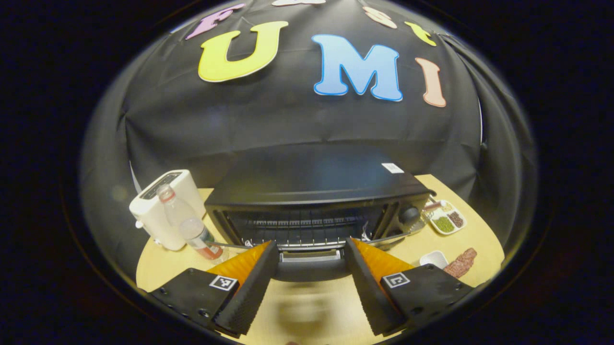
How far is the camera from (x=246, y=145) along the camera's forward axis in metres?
0.487

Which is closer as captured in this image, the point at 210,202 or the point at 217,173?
the point at 210,202

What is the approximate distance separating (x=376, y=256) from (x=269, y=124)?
485 millimetres

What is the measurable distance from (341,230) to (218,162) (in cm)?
49.2

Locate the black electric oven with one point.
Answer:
(316, 179)

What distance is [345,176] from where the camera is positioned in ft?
0.763

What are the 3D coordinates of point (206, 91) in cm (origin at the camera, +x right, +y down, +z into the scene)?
(-34.3, -32.8, 36.4)

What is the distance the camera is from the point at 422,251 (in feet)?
0.813

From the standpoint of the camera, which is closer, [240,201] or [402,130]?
[240,201]

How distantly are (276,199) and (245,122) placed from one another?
1.276ft

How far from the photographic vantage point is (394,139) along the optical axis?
0.515 m

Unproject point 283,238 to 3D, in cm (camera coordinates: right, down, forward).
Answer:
(-5.1, 15.5, 30.5)

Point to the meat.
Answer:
(461,263)

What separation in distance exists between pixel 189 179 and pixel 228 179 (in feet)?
0.852

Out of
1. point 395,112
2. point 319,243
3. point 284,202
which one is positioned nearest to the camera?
point 284,202

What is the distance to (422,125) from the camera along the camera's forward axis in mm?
486

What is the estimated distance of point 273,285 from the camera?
0.217 m

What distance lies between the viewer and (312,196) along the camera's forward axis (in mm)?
188

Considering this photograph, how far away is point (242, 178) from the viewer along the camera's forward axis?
0.238 meters

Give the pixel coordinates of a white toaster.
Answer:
(165, 208)
